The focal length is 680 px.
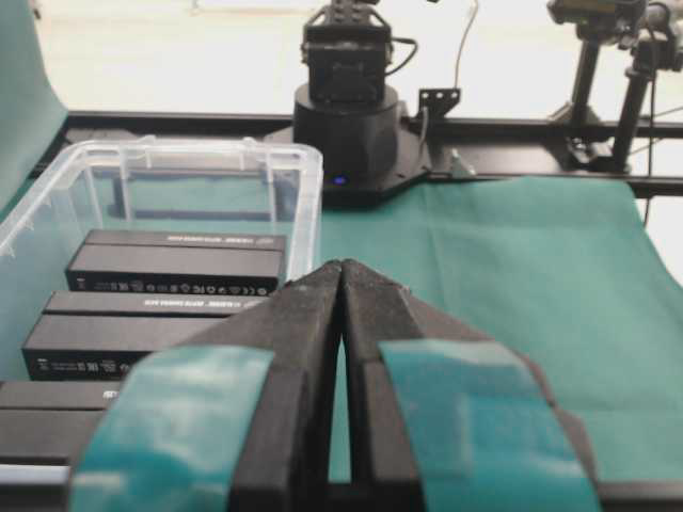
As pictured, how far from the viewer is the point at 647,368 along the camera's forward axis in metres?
0.096

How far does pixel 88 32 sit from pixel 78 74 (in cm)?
55.5

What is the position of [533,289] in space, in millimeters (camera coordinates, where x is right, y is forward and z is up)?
(40, 135, -8)

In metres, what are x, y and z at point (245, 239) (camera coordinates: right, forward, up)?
(-0.062, 0.494, 0.008)

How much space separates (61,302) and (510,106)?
227.3cm

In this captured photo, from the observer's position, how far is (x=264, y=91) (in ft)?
8.126

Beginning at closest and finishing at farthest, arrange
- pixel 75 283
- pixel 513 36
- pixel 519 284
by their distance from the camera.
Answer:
pixel 519 284
pixel 75 283
pixel 513 36

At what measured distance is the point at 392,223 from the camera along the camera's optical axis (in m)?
0.695

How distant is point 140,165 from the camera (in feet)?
1.641

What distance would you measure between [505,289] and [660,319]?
0.515 meters

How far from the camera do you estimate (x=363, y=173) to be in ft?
2.408

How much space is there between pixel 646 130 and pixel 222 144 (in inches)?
23.85

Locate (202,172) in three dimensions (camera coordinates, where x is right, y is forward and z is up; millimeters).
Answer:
(-95, 502, 58)

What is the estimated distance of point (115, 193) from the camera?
50.8cm

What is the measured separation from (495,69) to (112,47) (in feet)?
5.277

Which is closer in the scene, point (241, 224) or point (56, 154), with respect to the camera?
point (241, 224)

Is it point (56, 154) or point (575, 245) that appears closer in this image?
point (575, 245)

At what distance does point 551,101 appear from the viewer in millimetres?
2492

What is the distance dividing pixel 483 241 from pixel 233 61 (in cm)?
226.5

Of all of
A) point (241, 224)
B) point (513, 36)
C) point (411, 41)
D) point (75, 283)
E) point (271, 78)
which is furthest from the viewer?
point (513, 36)

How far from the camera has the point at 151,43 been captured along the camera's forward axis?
2921 millimetres

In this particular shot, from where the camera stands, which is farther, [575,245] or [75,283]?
[575,245]

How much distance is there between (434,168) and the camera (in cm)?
77.7
